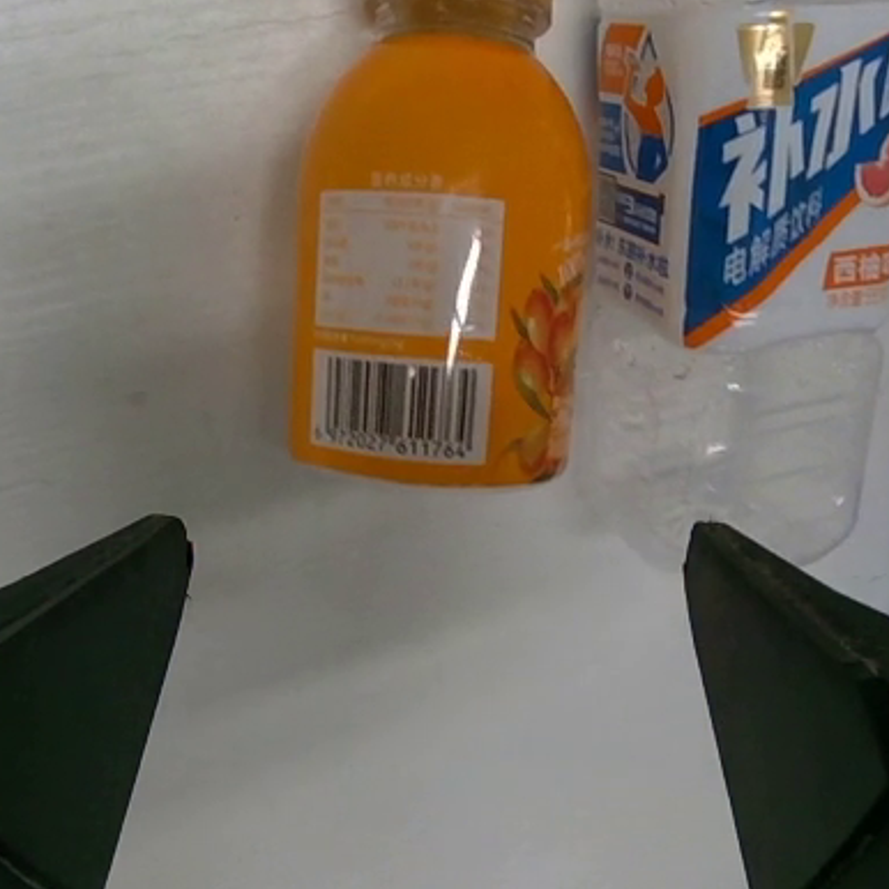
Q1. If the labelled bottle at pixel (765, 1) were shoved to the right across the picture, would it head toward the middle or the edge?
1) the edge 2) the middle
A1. 1

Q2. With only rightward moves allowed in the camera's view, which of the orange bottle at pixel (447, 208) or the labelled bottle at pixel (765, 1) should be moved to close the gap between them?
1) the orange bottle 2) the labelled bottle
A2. 1

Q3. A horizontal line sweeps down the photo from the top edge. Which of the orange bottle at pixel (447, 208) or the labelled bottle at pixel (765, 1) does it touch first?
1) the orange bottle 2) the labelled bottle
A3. 2

